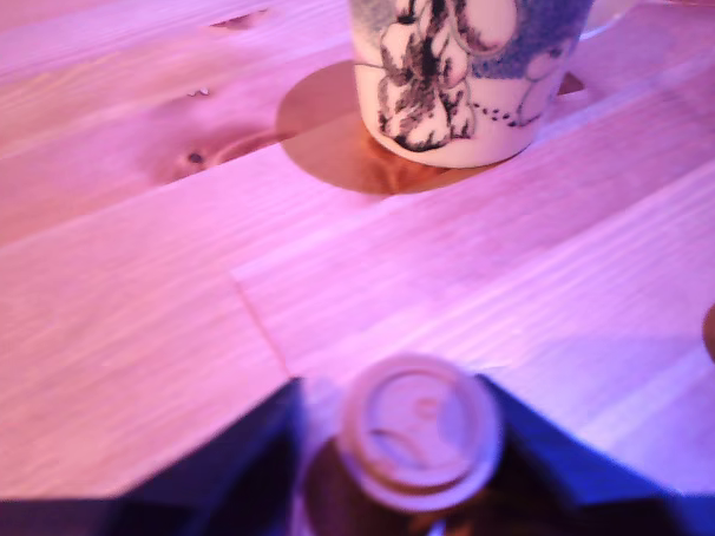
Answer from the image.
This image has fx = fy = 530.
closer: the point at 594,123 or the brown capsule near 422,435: brown capsule near 422,435
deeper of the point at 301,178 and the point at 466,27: point at 301,178
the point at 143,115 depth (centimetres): 21.2
